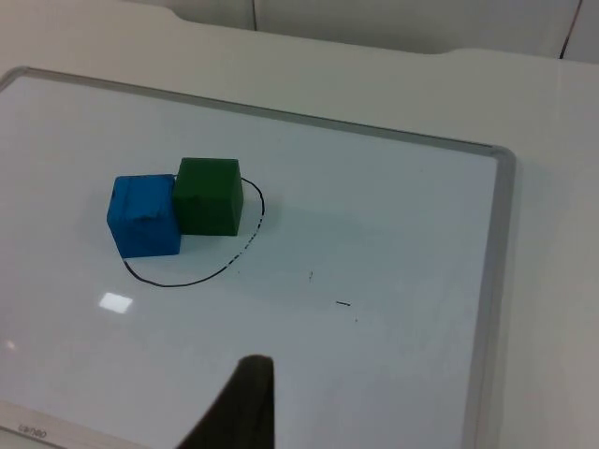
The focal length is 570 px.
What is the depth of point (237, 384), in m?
0.10
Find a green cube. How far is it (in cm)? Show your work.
Position in the image: (207, 191)
Edge pixels: (207, 159), (207, 234)
Span in the image = 234 - 159 = 75 px
Real span ≈ 6.5 cm
Distance = focal length × real span / span in the image = 570 × 6.5 / 75 = 49.4 cm
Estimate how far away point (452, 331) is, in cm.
43.5
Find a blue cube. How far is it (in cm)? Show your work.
Position in the image: (142, 222)
Edge pixels: (140, 176), (145, 255)
Span in the image = √((145 - 140)² + (255 - 176)²) = 79 px
Real span ≈ 6.7 cm
Distance = focal length × real span / span in the image = 570 × 6.7 / 79 = 48.3 cm
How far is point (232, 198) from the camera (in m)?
0.47
